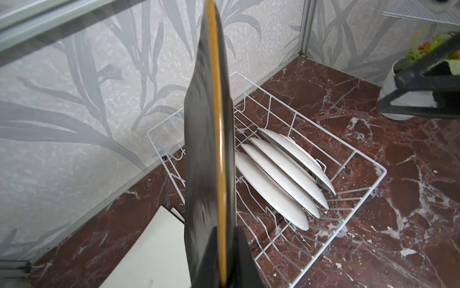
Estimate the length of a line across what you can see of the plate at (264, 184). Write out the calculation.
Real span ≈ 3.1 cm
Edge pixels: (264, 198), (278, 184)
Apparent span = √((278 - 264)² + (198 - 184)²) = 20 px
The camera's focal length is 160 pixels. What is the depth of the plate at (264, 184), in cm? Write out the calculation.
Distance = focal length · real span / apparent span = 160 · 3.1 / 20 = 24.8 cm
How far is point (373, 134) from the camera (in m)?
0.458
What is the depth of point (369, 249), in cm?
32.9
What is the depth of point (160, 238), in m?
0.398
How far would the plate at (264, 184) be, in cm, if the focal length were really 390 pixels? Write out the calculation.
Distance = focal length · real span / apparent span = 390 · 3.1 / 20 = 60.5 cm
